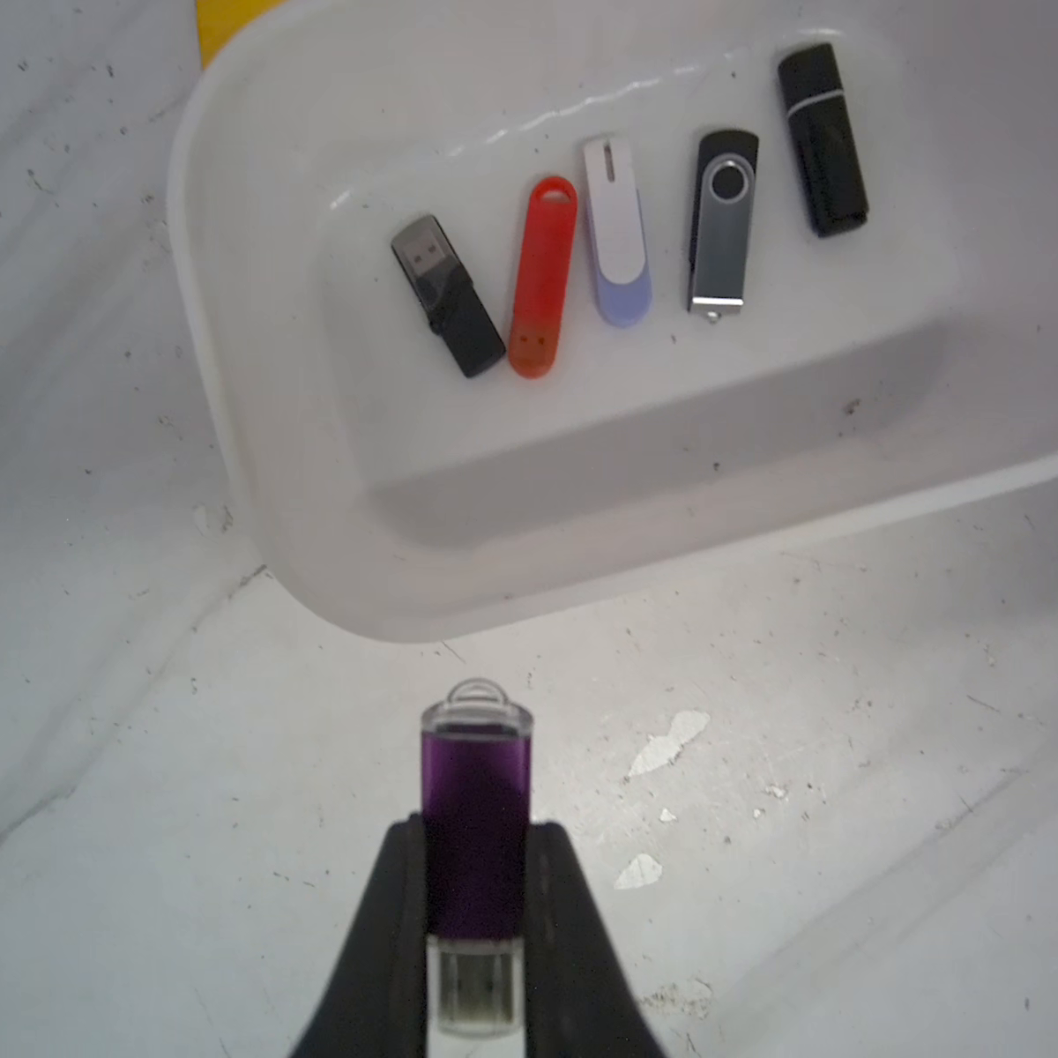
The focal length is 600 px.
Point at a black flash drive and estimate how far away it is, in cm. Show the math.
Position in the image: (439, 277)
Edge pixels: (409, 224), (485, 370)
Size in the image = √((485 - 409)² + (370 - 224)²) = 165 px
Actual size ≈ 5.6 cm
Distance = focal length · actual size / size in the image = 600 · 5.6 / 165 = 20.4 cm
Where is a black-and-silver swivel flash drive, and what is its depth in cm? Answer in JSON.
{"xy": [726, 163], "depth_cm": 19.9}
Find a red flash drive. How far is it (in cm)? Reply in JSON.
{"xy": [550, 218], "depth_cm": 20.8}
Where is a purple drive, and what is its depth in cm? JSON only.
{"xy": [474, 736], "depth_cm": 9.3}
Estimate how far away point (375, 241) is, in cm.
22.1
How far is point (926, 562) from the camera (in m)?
0.208
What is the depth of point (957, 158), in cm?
20.1
